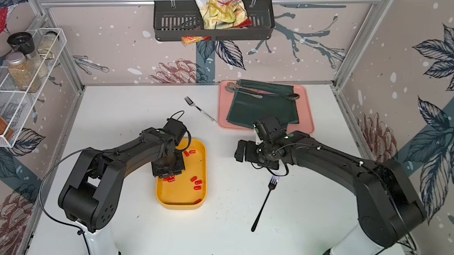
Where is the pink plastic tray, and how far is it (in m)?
(304, 126), 1.079 m
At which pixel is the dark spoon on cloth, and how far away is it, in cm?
(233, 86), 120.9 cm
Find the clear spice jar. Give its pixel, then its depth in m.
(48, 42), 0.877 m
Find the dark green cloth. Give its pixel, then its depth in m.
(245, 109), 1.149 m
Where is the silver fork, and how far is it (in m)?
(212, 119), 1.101 m
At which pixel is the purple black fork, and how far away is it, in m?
(274, 181), 0.928 m
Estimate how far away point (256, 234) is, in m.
0.827
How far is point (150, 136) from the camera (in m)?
0.683
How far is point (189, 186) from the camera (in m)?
0.923
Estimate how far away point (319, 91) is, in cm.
120.7
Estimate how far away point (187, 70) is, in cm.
123.4
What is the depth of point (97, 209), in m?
0.482
